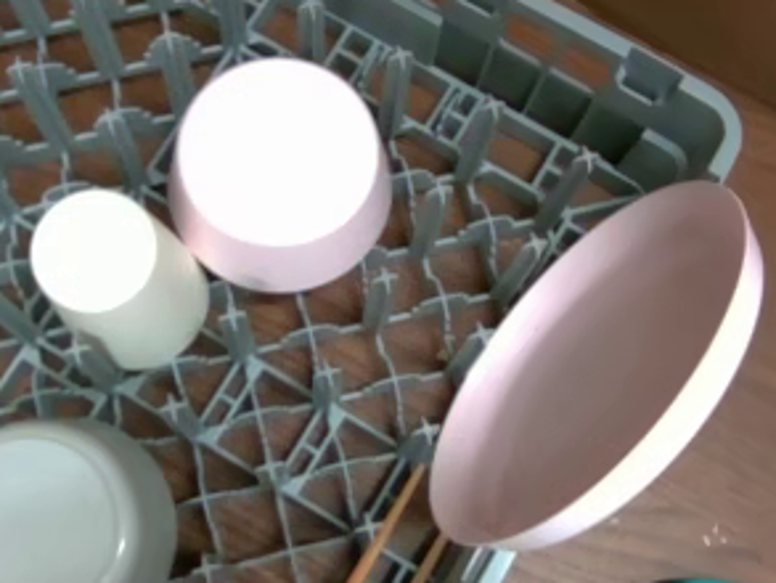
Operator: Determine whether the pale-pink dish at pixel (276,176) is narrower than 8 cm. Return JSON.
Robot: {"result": false}
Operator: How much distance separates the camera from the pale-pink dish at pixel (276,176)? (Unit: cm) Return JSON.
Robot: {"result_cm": 41.3}
